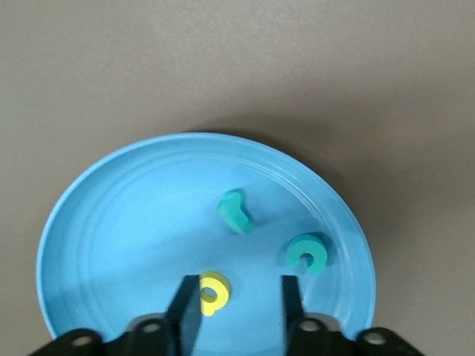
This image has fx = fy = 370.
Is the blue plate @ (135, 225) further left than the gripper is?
Yes
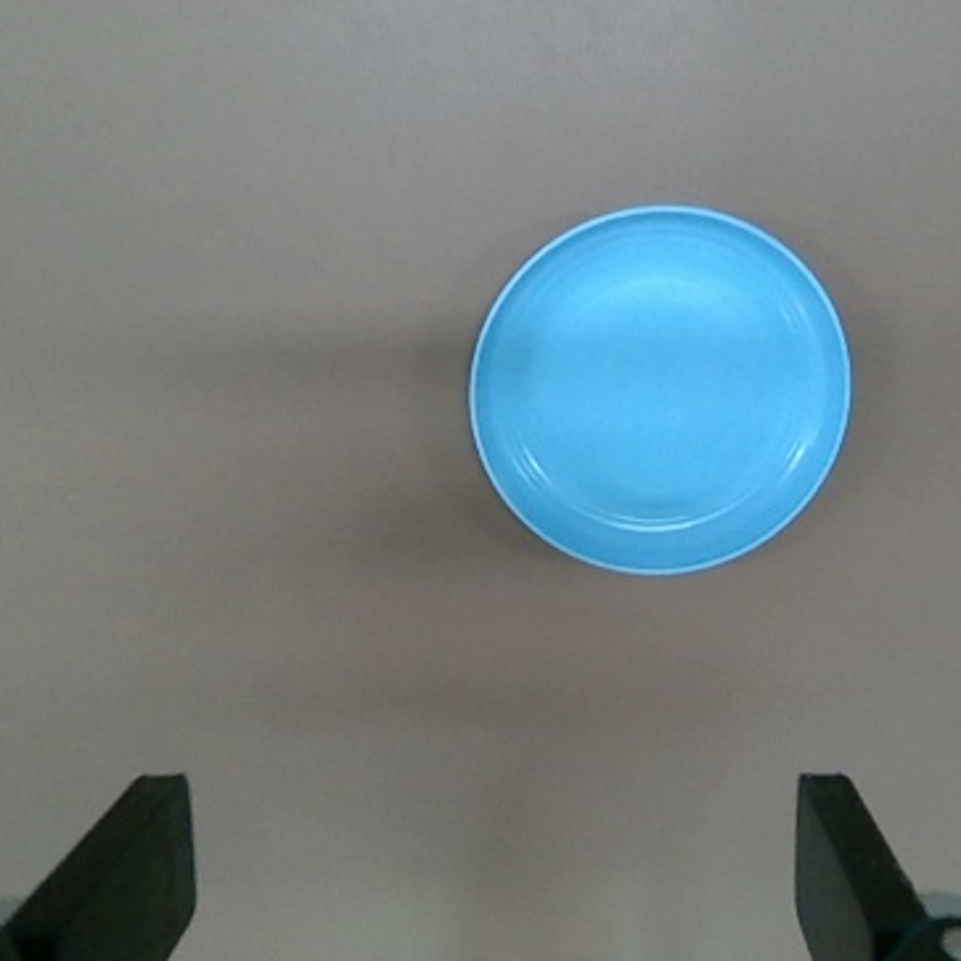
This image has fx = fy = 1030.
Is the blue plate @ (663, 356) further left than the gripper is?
No
